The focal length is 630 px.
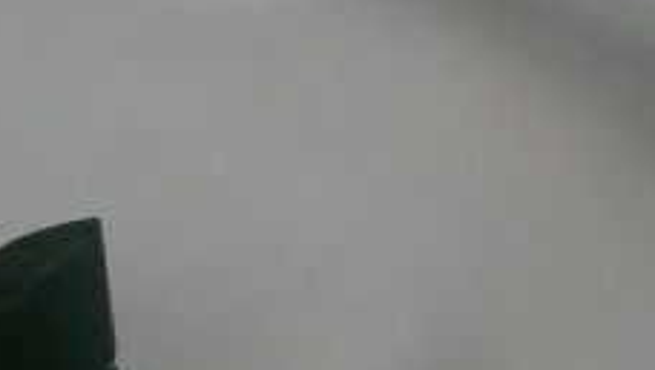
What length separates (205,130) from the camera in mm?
235

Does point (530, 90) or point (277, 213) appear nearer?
point (277, 213)

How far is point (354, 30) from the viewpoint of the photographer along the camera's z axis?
0.322 metres

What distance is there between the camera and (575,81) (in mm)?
344

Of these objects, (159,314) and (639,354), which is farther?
(639,354)

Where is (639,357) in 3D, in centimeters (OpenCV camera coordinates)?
(10.6, 5.8, 20.4)

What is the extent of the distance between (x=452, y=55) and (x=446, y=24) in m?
0.034

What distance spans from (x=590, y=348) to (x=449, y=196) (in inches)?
2.96

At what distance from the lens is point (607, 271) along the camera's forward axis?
9.19 inches

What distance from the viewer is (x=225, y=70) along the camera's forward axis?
0.871 ft

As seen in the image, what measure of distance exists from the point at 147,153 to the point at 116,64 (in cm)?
5.3

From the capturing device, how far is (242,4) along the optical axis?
12.25 inches

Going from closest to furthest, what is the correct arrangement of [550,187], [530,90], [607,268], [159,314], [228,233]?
[159,314], [228,233], [607,268], [550,187], [530,90]

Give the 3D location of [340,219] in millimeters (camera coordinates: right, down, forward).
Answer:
(5, 12, 218)

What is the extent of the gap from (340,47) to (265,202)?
0.119m

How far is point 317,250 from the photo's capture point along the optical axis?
8.07 inches

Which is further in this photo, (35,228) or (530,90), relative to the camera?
(530,90)

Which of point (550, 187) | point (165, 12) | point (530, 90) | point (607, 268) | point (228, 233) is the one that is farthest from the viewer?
point (530, 90)

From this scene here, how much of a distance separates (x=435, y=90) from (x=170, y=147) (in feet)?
0.440

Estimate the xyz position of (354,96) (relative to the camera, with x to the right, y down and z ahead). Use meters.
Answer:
(0.012, -0.039, 0.276)

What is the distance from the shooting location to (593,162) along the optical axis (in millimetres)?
288

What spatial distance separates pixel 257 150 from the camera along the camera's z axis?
23.3 centimetres

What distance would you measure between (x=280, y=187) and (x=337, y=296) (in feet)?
0.159
